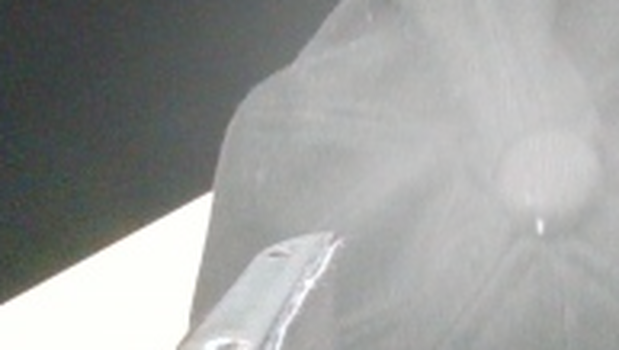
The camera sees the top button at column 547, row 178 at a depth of 4.9 inches.
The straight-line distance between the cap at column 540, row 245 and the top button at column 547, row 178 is 0.5 inches.
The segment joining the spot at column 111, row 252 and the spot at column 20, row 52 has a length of 24.5 inches.
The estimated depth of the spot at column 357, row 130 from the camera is 7.0 inches.
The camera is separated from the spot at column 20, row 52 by 43.8 inches.
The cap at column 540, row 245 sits 4.9 inches from the camera.
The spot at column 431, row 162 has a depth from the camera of 6.3 inches.
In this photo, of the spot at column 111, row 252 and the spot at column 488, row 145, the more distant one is the spot at column 111, row 252.
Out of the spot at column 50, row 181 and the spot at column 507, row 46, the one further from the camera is the spot at column 50, row 181.
